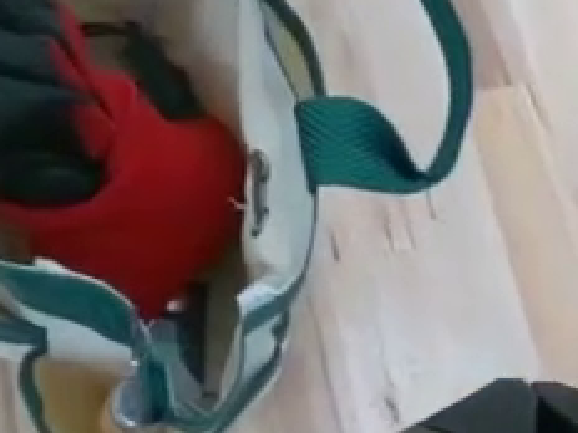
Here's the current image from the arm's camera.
[request] The red-and-black glove seen at <56, 100> is how far from the camera? [mm]
[reply] 262 mm
[request] In this image, which is closer: pixel <394, 319> or pixel <394, 43>?
[reply] pixel <394, 319>
[request] how far is it the red-and-black glove seen at <56, 100> to pixel <88, 322>
[mm]
[reply] 74 mm
[request] Which is further off, pixel <88, 322> or pixel <576, 177>?
[reply] pixel <576, 177>
